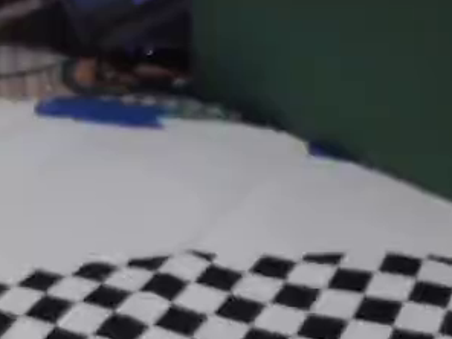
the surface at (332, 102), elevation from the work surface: 34 mm.
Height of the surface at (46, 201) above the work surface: 0 mm.
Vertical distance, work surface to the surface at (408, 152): 20 mm.
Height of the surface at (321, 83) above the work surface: 43 mm.
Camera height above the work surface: 219 mm.
